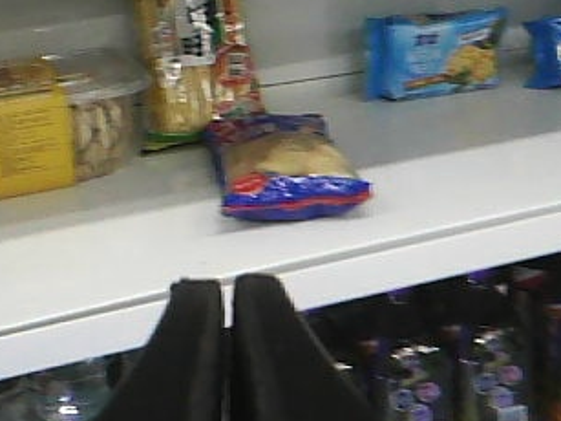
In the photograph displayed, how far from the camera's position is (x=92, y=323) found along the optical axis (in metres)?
0.596

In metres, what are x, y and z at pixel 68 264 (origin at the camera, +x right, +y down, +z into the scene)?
(-0.155, 0.040, 0.660)

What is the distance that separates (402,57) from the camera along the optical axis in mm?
940

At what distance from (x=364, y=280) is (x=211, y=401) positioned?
57.3 centimetres

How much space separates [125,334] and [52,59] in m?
0.355

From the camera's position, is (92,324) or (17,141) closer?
(92,324)

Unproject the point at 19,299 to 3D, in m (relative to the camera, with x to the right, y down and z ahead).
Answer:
(-0.178, 0.060, 0.615)

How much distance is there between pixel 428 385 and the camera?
0.837 meters

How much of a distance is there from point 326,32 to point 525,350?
38.8 centimetres

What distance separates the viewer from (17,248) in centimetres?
69.0

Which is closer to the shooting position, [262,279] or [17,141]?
[262,279]

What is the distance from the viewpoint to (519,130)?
86.6 centimetres

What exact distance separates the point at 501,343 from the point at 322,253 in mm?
279

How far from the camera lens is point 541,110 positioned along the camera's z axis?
36.22 inches

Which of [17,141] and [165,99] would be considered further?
[165,99]

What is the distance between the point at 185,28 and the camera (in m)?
0.855

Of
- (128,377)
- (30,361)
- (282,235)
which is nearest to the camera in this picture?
(128,377)

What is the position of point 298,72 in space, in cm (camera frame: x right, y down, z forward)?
(2.1, -15.4, 99.7)

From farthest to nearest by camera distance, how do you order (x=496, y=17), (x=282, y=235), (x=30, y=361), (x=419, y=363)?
(x=496, y=17) → (x=419, y=363) → (x=282, y=235) → (x=30, y=361)

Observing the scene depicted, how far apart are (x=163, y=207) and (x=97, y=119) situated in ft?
0.340

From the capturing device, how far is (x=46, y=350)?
589mm

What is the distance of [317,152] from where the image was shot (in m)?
0.741

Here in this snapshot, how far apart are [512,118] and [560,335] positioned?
0.211m
